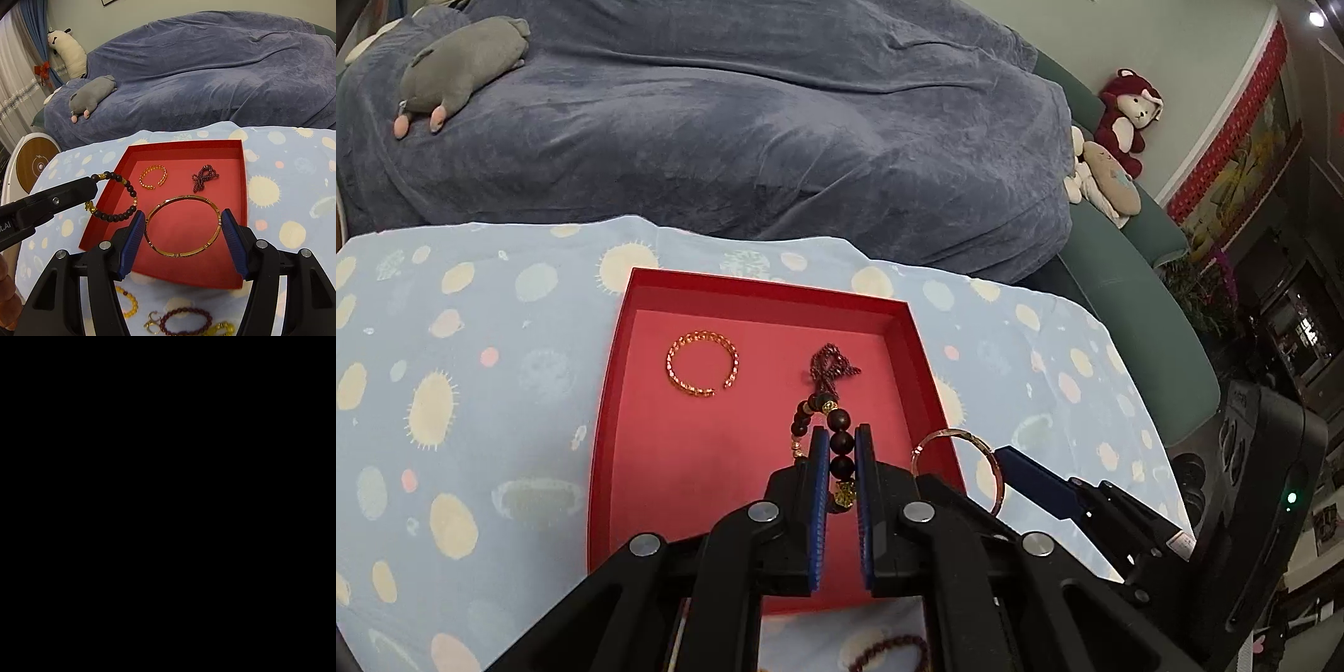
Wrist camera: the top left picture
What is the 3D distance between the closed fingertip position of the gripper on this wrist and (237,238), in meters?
0.054

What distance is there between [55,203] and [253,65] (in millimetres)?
1175

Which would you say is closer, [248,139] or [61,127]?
[248,139]

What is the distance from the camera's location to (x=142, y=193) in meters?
0.313

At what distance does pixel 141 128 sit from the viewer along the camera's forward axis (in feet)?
2.912

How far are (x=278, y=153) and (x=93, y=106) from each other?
3.537 feet

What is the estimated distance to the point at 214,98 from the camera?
0.704 meters

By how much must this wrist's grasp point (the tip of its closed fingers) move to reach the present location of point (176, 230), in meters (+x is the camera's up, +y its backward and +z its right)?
(-0.058, -0.112, -0.001)

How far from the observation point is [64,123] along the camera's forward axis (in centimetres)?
100.2

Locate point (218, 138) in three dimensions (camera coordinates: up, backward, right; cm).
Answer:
(7.0, -35.7, 11.6)

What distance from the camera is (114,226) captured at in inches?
10.83

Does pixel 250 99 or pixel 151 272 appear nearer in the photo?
pixel 151 272

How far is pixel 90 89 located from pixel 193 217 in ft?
3.655

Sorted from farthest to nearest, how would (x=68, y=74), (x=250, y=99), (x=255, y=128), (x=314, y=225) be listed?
(x=68, y=74) → (x=250, y=99) → (x=255, y=128) → (x=314, y=225)

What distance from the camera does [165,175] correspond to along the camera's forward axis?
0.319m

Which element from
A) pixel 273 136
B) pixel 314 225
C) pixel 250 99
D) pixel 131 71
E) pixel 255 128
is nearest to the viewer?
pixel 314 225

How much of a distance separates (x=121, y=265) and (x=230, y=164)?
0.903 feet

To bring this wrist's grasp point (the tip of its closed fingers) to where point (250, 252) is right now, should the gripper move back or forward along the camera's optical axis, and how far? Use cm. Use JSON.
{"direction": "back", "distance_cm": 6.0}

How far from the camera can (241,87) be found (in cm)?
65.5

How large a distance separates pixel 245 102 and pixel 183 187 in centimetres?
61.4

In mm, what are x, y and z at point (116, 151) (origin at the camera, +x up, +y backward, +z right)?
(51, -452, -151)

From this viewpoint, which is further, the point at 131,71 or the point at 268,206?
the point at 131,71

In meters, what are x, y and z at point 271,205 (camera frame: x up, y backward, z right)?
(-0.059, -0.214, 0.165)

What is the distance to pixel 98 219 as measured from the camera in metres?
0.257

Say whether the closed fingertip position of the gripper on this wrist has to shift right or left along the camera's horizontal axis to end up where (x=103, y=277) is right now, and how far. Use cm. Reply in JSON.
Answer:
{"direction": "left", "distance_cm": 4.3}

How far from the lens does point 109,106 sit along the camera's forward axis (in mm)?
923

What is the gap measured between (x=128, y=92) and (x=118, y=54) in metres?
0.502
